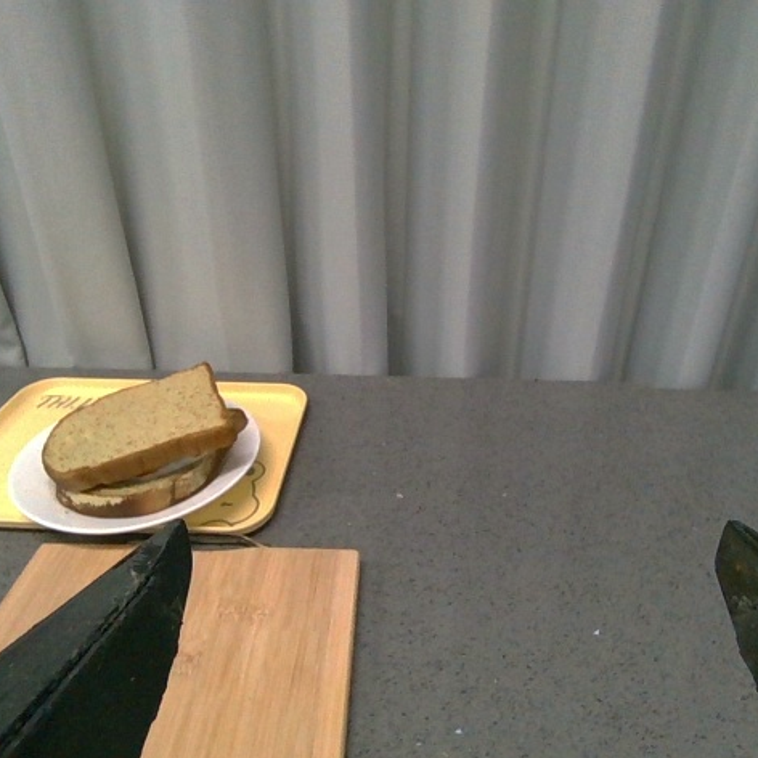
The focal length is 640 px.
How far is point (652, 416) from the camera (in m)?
0.658
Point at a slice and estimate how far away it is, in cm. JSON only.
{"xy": [153, 424], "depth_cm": 50.6}
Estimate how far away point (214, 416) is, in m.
0.503
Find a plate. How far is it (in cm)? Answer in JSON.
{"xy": [31, 489], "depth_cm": 51.6}
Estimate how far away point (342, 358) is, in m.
0.740
